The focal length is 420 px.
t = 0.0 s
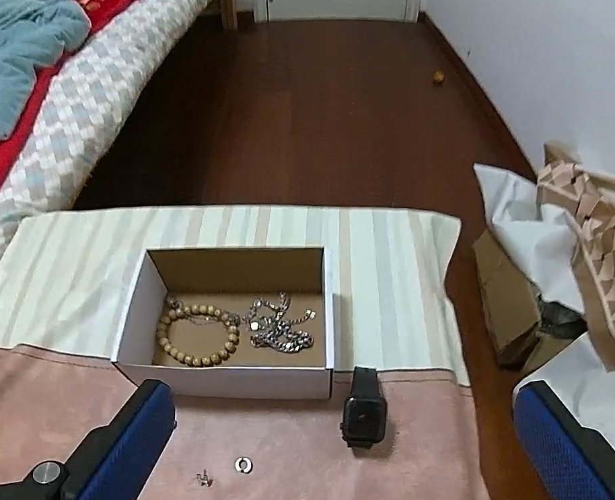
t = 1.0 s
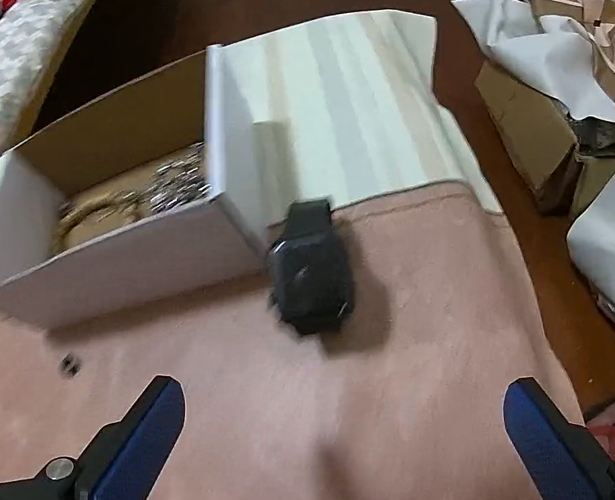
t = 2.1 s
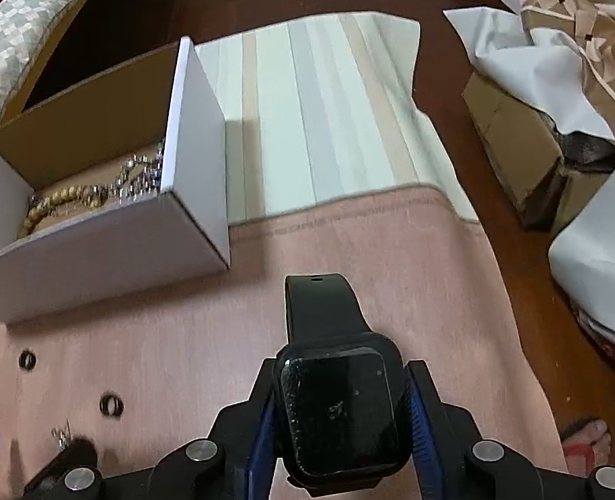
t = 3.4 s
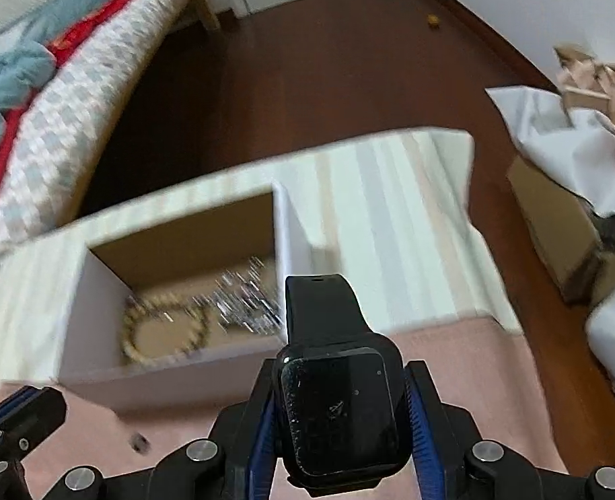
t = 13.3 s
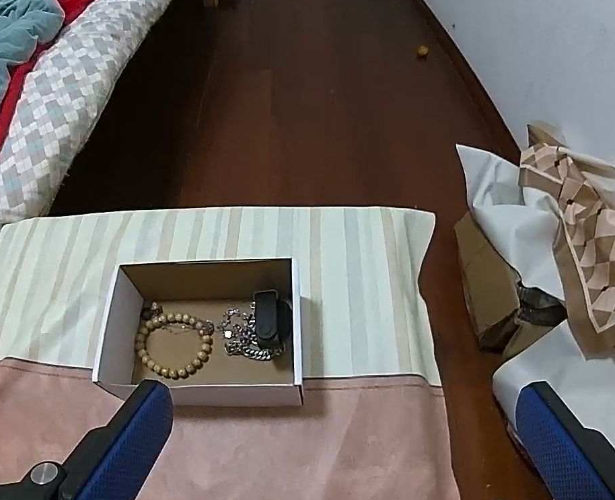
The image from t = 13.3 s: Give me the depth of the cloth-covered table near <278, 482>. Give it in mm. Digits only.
325
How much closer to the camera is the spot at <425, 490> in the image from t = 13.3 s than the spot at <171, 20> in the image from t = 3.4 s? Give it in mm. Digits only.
948
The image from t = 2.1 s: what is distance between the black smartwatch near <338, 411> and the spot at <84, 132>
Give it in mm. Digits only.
256
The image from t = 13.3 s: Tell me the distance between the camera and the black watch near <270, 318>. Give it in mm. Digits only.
358
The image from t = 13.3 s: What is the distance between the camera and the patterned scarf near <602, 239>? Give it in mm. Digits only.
613
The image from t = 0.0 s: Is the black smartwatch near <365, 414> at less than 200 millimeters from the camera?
no
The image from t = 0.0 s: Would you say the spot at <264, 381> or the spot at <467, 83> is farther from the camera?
spot at <467, 83>
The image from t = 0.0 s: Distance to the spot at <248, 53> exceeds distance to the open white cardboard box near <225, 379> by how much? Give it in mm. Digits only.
1500
